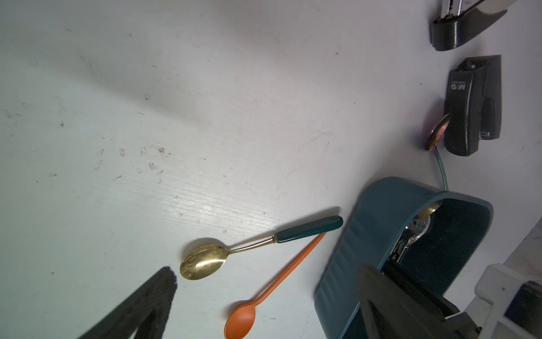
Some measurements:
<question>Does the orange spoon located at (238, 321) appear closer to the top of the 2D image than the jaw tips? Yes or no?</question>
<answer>no</answer>
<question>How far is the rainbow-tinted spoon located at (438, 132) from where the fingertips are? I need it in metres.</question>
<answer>0.256 m</answer>
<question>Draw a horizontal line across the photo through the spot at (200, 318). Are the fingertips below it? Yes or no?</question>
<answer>no</answer>
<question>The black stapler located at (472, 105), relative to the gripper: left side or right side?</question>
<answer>right</answer>
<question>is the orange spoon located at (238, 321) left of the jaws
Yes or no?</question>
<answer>yes</answer>
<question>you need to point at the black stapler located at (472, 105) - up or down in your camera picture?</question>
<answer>up</answer>
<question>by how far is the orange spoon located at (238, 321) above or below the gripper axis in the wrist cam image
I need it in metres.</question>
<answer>down: 0.191 m</answer>
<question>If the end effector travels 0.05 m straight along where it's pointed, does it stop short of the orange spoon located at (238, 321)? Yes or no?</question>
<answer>yes</answer>
